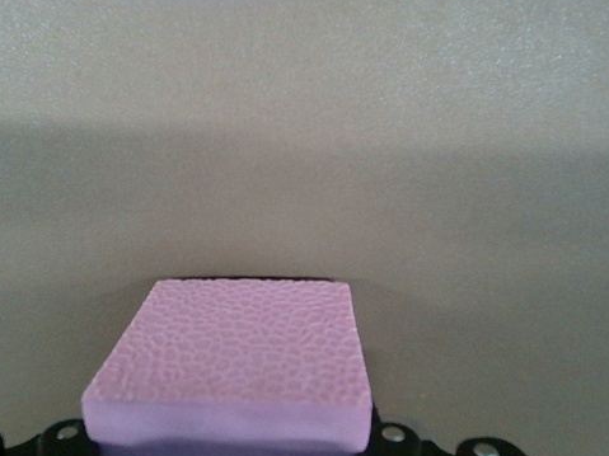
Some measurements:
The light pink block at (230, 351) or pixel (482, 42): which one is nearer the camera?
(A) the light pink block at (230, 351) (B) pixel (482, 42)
(A)
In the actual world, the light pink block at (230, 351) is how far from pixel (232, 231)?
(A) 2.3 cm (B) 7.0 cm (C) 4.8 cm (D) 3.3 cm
(C)
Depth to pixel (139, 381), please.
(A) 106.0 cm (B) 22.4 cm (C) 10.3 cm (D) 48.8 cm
(C)
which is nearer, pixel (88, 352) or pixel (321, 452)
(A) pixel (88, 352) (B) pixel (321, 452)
(B)
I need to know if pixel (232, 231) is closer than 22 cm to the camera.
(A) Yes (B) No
(A)
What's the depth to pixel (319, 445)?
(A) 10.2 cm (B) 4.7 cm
(A)
